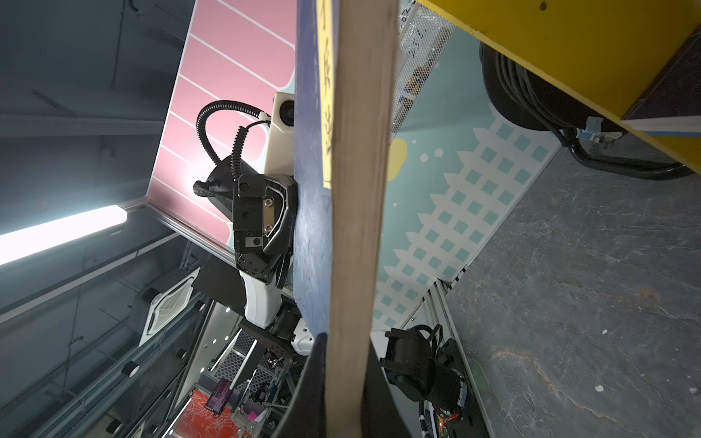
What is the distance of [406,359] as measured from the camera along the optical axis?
40.5 centimetres

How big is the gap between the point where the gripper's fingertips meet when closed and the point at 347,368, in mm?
36

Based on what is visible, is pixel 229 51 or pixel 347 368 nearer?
pixel 347 368

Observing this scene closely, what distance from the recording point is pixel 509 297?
44.7 cm

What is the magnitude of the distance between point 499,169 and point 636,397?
48.1 centimetres

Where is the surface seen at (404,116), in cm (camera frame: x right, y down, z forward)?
(12.0, -17.9, 48.8)

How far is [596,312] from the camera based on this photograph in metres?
0.31

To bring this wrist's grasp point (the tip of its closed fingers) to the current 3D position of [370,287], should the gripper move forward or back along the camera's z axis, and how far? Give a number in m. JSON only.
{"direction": "back", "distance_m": 0.038}

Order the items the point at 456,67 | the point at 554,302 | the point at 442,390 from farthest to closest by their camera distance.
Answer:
the point at 456,67 > the point at 442,390 > the point at 554,302

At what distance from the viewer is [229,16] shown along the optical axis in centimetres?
62.4

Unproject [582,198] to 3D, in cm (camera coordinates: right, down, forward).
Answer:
(39.7, -2.3, 40.9)

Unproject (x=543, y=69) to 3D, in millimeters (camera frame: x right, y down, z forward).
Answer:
(176, -118, 216)

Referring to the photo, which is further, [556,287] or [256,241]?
[556,287]

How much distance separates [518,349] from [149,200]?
102.9 cm

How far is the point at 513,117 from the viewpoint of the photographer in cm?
42.5

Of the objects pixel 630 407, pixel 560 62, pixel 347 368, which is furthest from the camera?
pixel 630 407

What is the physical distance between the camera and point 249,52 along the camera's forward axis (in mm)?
639

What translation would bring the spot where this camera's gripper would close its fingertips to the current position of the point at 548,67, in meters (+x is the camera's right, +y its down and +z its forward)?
(0.180, -0.170, 0.120)

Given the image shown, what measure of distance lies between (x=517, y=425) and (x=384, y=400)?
40.6cm

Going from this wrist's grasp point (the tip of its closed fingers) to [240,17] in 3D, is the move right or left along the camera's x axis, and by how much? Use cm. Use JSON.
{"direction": "left", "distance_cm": 26.4}

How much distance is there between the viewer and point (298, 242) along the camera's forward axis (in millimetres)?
176

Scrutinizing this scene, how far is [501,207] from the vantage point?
0.65 meters

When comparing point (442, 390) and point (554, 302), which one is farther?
point (442, 390)

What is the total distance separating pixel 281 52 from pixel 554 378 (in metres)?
0.79

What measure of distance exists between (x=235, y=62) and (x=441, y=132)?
1.859 ft

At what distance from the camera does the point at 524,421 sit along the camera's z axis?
0.32m

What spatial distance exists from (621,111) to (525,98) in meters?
0.18
